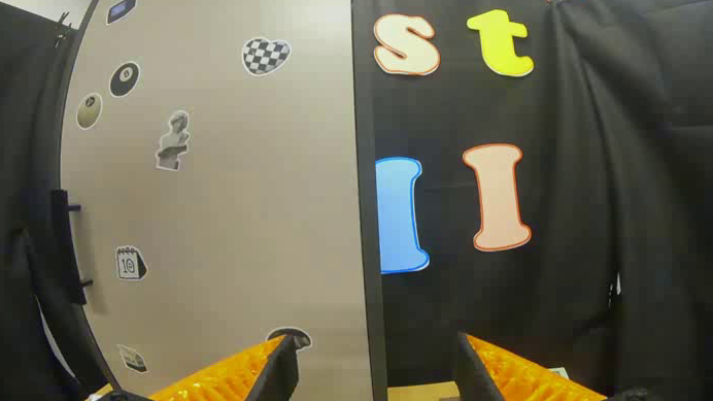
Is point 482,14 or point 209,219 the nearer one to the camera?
point 209,219

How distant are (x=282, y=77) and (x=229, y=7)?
0.125 m

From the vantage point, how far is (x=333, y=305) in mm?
296

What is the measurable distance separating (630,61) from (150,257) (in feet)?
3.438

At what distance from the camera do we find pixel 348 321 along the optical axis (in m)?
0.297

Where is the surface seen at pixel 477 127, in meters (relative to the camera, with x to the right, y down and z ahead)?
(0.345, -0.240, 0.880)

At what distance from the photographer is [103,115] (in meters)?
0.279

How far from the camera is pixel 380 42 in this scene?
873 millimetres

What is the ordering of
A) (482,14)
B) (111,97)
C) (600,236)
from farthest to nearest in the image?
1. (482,14)
2. (600,236)
3. (111,97)

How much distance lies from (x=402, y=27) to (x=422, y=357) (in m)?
1.187

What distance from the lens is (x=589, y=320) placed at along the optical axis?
62.2 centimetres

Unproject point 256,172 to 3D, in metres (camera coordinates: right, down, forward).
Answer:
(-0.091, -0.028, 0.288)

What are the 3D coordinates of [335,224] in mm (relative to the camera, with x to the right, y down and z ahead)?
(-19, 24, 290)

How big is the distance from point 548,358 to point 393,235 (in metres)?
0.616

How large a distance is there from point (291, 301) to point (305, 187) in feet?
0.405

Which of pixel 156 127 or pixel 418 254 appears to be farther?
pixel 418 254

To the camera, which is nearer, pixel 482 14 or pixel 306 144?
pixel 306 144

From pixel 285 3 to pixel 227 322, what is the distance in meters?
0.373

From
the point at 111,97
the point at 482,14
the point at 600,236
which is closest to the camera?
the point at 111,97

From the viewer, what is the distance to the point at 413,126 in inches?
35.74

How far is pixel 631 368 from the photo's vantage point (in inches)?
18.14

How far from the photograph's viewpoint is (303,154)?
11.27 inches

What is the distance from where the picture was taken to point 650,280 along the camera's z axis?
0.481m
